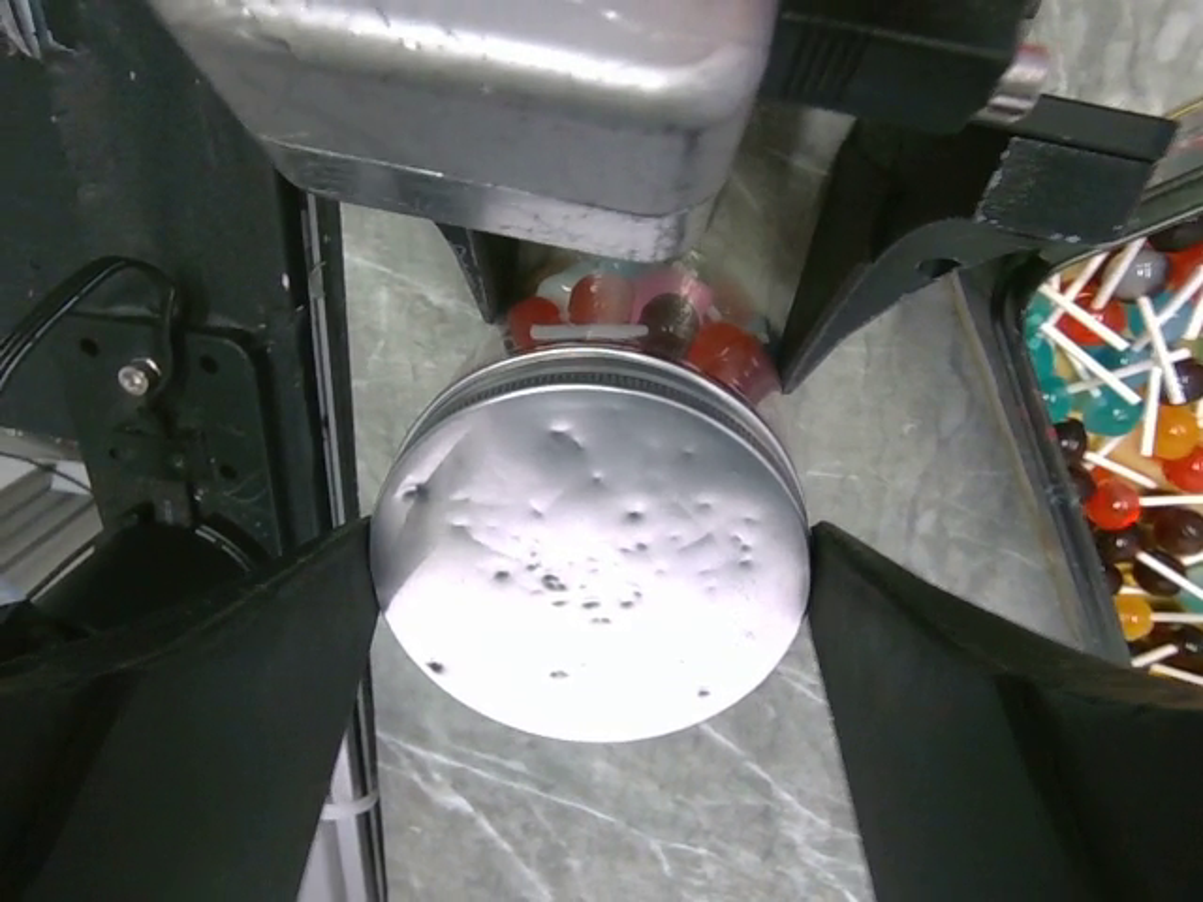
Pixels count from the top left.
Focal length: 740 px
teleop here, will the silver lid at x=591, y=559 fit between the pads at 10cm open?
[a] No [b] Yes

b

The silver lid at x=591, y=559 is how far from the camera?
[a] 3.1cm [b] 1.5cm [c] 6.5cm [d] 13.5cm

d

